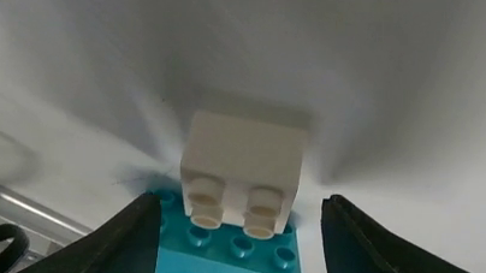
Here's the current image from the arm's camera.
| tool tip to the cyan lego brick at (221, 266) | 2.8 cm |
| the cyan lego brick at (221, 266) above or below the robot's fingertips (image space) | below |
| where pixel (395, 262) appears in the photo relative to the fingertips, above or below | below |
